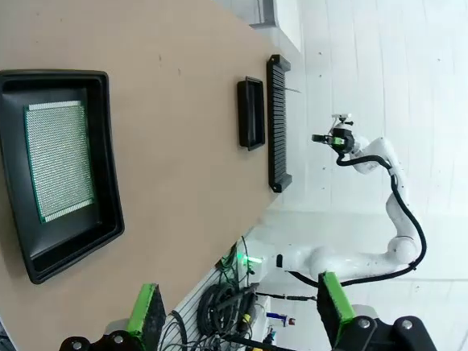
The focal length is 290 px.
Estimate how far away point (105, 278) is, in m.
0.329
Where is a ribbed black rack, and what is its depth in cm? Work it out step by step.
Position in the image: (278, 65)
Endpoints: (278, 55), (279, 192)
Span in the image = sqrt((279 - 278)^2 + (192 - 55)^2) = 137 px
Actual span ≈ 47.8 cm
Depth = focal length * actual span / span in the image = 290 * 47.8 / 137 = 101.2 cm
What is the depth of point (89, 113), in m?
0.284
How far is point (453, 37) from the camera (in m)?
1.537
